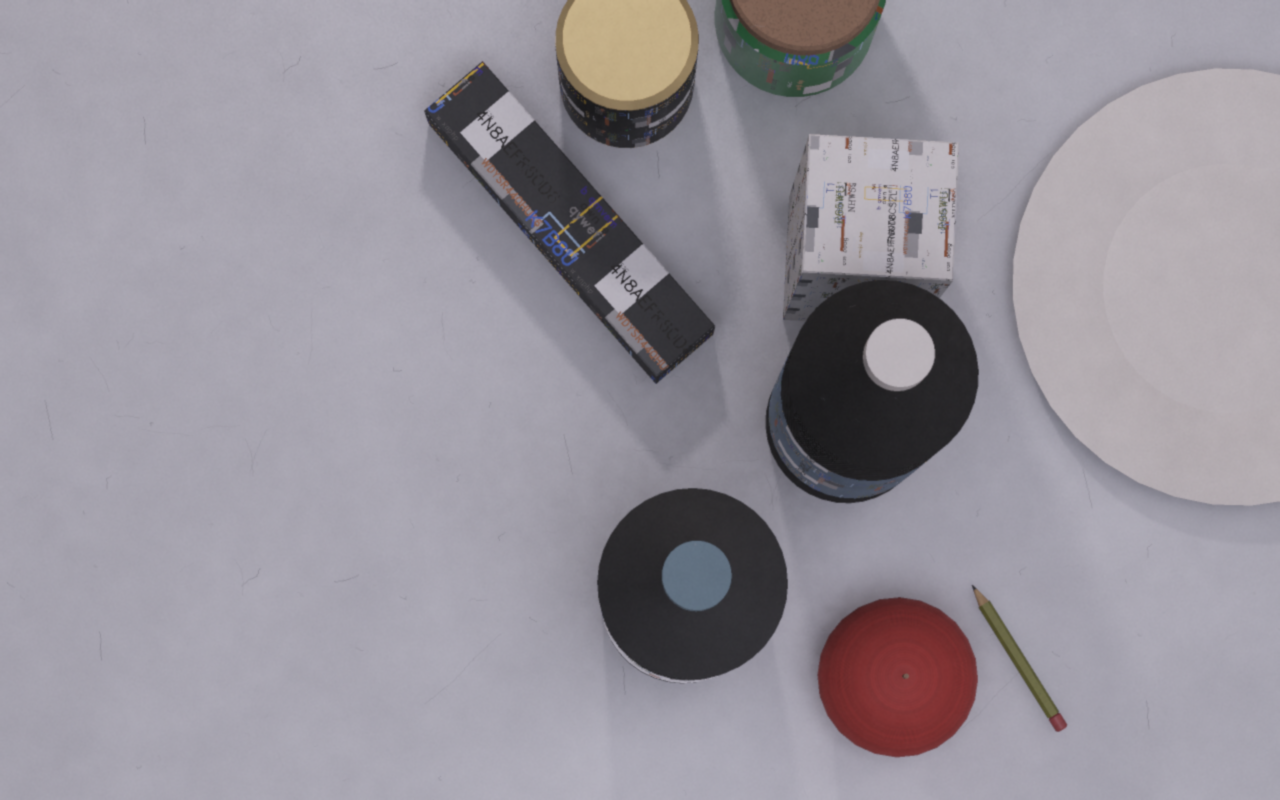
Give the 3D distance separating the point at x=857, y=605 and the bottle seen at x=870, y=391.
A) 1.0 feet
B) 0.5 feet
A) 1.0 feet
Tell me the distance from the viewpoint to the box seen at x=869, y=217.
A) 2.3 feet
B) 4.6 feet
B) 4.6 feet
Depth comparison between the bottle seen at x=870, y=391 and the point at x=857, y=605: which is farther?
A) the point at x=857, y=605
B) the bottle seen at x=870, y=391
A) the point at x=857, y=605
